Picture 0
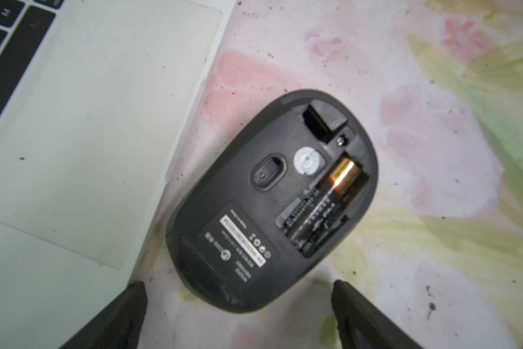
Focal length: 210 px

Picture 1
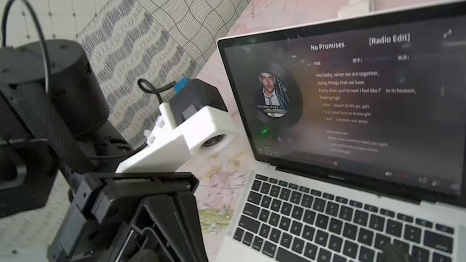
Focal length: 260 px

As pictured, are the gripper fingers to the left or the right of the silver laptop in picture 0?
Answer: right
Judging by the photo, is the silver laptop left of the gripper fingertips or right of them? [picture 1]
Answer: right
